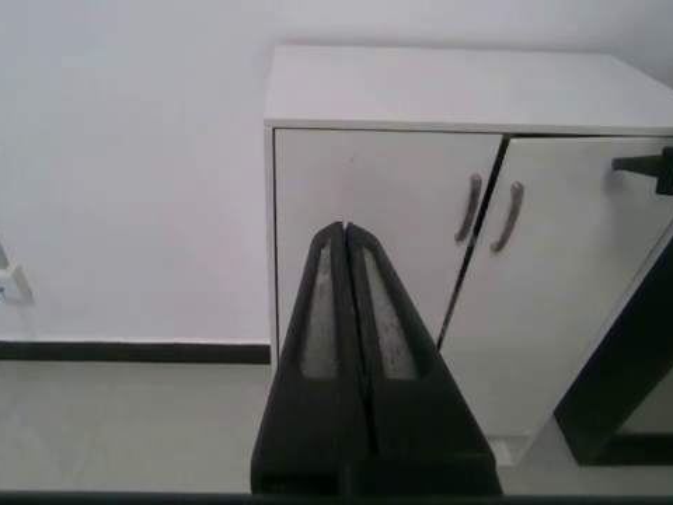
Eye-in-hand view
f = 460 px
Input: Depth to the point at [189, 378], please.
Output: About 103.5 centimetres
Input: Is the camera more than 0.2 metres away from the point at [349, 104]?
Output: Yes
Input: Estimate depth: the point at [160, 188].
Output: About 77.4 centimetres
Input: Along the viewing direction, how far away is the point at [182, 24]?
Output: About 62.0 centimetres
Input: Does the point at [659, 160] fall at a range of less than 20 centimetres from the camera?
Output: No
